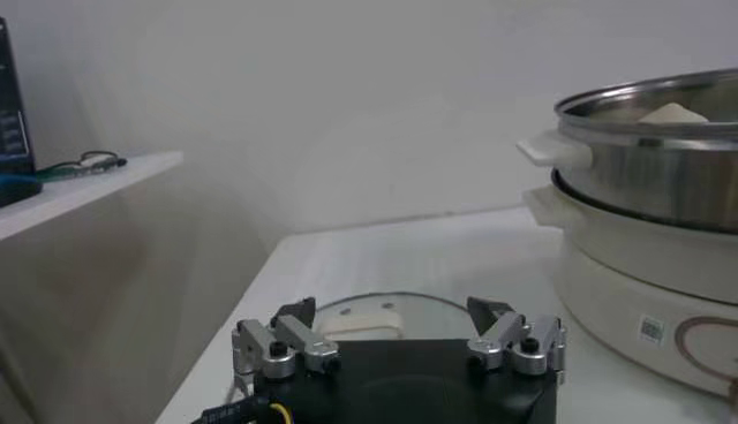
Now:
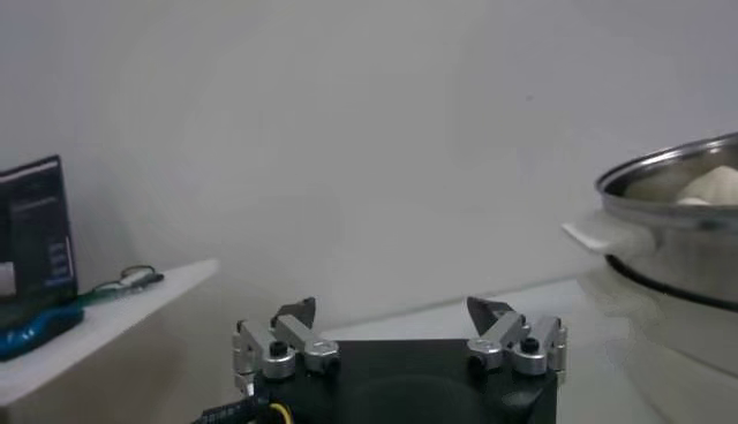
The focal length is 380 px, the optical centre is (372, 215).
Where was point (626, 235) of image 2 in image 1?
[570, 150]
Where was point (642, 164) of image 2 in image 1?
[603, 95]
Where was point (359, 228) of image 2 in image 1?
[329, 138]
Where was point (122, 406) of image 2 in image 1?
[86, 290]
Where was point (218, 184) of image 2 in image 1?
[186, 76]
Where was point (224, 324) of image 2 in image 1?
[188, 220]
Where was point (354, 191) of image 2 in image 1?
[328, 99]
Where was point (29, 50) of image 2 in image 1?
out of view
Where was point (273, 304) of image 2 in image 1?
[239, 205]
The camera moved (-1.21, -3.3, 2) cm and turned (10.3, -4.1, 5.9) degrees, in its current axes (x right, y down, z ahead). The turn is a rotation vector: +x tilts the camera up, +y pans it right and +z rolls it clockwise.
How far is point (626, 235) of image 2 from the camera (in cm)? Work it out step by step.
Same point in image 1: (570, 150)
Lens distortion: small
Without the rotation = (570, 150) rotated by (-10.3, 4.1, -5.9) degrees = (597, 196)
Parallax in y = 196 - 235 = -39 px
Pixels from centre = 196 - 215 = -19 px
Depth = (focal length × move down - pixels from centre × move ahead) / parallax = (380 × (-3.3) - (-19) × 2) / (-39) = (-1254 - (-38)) / (-39) = -1216 / (-39) = 31.2 cm
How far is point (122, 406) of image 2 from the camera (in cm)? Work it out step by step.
Same point in image 1: (86, 290)
Lens distortion: small
Without the rotation = (86, 290) rotated by (-10.3, 4.1, -5.9) degrees = (124, 387)
Parallax in y = 387 - 406 = -19 px
Pixels from centre = 387 - 215 = 172 px
Depth = (focal length × move down - pixels from centre × move ahead) / parallax = (380 × (-3.3) - 172 × 2) / (-19) = (-1254 - 344) / (-19) = -1598 / (-19) = 84.1 cm
